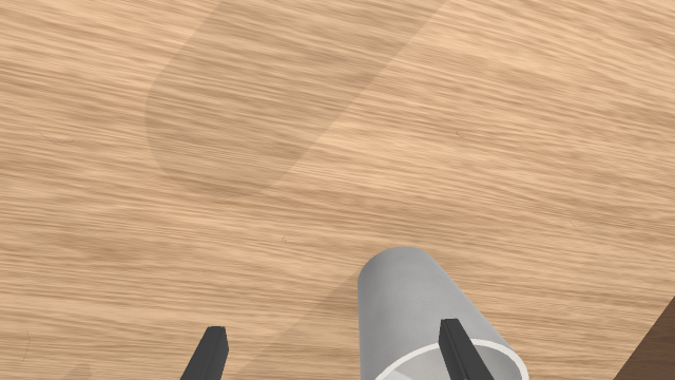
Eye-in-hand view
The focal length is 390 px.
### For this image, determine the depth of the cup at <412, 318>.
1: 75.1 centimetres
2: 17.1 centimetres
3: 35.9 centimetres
2

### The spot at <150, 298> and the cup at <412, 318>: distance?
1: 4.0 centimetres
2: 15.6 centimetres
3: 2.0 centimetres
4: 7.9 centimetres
2

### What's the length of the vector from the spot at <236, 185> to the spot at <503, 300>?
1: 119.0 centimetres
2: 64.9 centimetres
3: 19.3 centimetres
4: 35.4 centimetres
3

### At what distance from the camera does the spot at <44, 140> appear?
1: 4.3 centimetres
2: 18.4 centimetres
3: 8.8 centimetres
2

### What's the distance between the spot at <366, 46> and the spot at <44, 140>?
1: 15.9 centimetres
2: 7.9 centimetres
1

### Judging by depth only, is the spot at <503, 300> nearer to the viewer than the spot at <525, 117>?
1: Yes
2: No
2

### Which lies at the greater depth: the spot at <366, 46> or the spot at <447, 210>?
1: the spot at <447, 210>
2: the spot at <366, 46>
1

